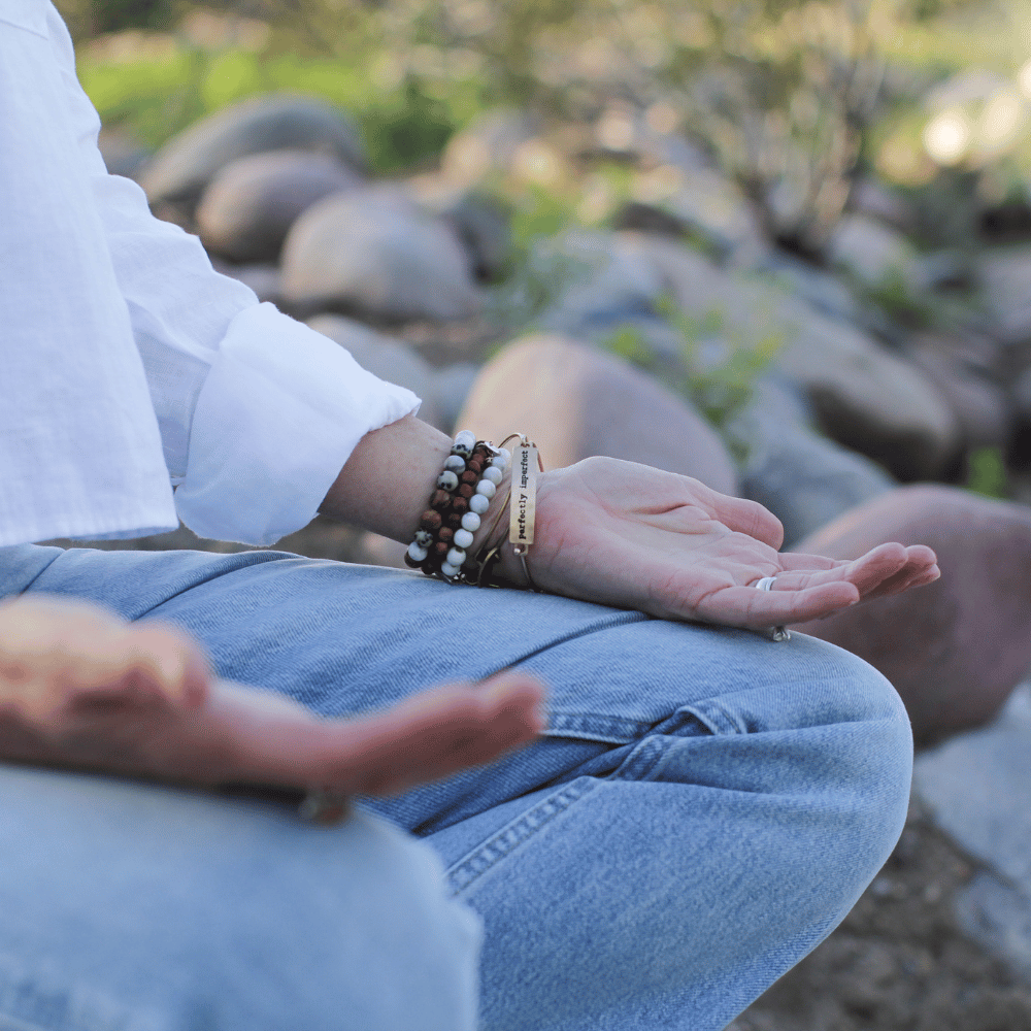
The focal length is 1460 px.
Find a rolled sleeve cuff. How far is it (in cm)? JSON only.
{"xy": [276, 428], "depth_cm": 62.4}
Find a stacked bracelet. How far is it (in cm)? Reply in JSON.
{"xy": [457, 508], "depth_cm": 66.2}
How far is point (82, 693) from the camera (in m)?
0.42
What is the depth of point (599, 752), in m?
0.55
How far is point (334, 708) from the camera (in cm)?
56.4
